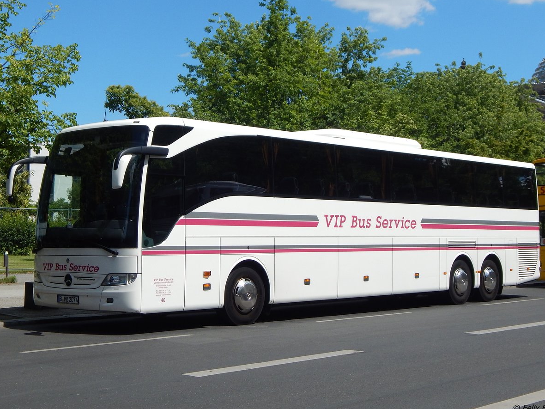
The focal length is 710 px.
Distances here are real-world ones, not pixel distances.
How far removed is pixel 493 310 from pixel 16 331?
10160 millimetres

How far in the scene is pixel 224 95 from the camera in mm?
40293

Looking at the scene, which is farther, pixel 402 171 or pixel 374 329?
pixel 402 171

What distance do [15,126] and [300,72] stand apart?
1721cm

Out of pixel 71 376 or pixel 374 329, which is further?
pixel 374 329

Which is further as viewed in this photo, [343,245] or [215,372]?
[343,245]

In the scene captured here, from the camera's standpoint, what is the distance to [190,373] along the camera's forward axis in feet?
26.2

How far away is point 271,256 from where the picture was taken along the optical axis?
1351 cm

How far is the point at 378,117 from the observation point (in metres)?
36.3

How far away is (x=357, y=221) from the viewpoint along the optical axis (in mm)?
15311

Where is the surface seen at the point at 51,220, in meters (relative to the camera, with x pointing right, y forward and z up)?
(-3.78, 12.13, -0.28)

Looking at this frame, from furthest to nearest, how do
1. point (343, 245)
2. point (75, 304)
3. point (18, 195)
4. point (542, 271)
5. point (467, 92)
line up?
point (467, 92) → point (18, 195) → point (542, 271) → point (343, 245) → point (75, 304)

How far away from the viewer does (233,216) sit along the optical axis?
12.8 metres

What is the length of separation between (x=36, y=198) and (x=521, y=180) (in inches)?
1983

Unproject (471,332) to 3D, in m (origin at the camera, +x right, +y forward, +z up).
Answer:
(3.35, 11.97, -2.15)

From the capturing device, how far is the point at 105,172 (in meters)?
11.7

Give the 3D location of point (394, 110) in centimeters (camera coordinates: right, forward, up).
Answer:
(698, 4085, 538)

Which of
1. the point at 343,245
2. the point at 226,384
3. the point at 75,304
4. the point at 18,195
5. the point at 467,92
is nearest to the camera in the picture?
the point at 226,384

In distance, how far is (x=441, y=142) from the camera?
51.9 m

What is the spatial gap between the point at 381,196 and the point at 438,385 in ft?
28.6

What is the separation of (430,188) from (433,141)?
29130 millimetres

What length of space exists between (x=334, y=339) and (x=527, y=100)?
60.1 meters

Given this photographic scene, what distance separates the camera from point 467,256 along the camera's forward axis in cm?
1829
